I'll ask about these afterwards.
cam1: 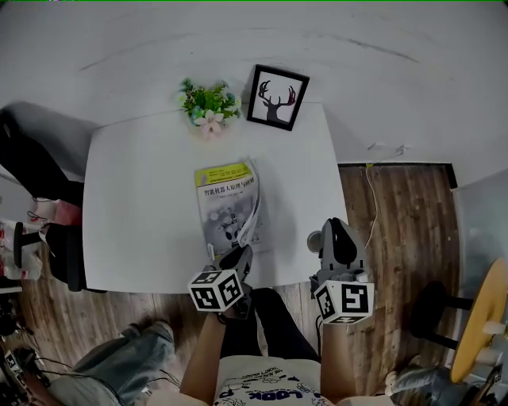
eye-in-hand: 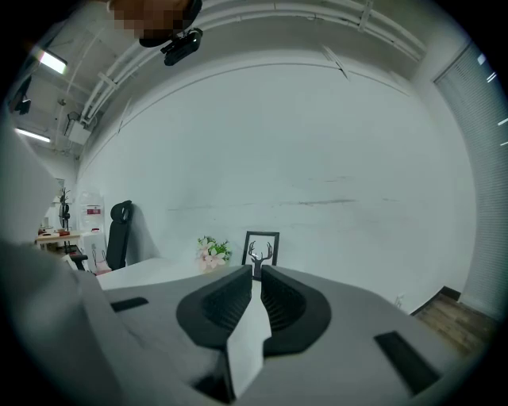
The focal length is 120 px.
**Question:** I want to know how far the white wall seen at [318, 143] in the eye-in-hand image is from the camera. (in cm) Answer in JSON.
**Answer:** {"estimate_cm": 53.1}

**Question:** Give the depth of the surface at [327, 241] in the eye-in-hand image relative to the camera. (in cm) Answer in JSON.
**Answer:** {"estimate_cm": 49.3}

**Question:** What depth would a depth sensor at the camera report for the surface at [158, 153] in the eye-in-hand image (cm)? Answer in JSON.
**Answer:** {"estimate_cm": 68.5}

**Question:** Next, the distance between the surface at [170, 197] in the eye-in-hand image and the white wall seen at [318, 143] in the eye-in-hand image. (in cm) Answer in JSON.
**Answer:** {"estimate_cm": 88.3}

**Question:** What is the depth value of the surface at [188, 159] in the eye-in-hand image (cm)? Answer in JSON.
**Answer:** {"estimate_cm": 63.6}

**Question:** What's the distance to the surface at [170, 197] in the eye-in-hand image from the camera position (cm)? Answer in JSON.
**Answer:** {"estimate_cm": 63.8}

